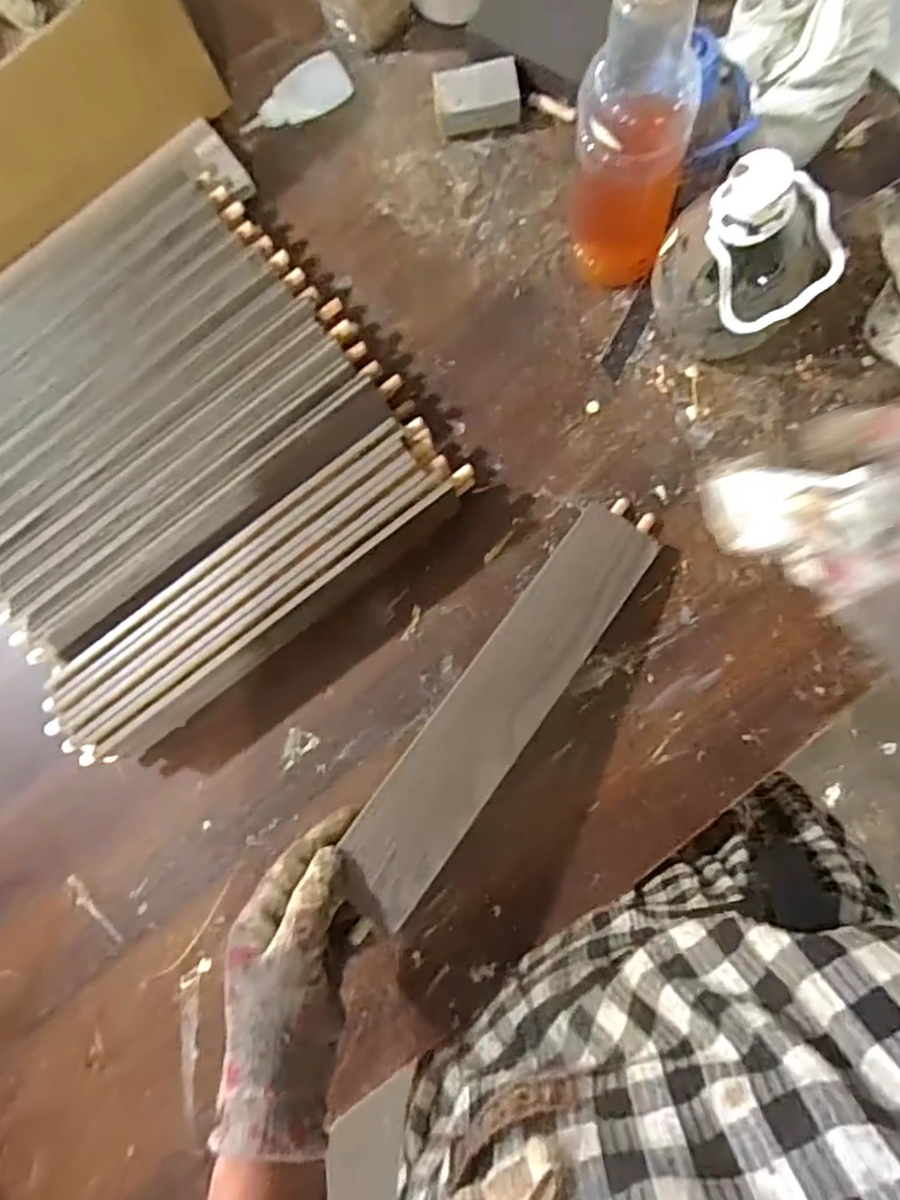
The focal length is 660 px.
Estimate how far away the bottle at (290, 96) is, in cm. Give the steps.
Edge pixels: (241, 132), (345, 69)
Physical size ≈ 9.4 cm
Size in pixels = √((345 - 241)² + (132 - 69)²) = 122 px
Depth = focal length · physical size / size in pixels = 660 · 9.4 / 122 = 50.9 cm
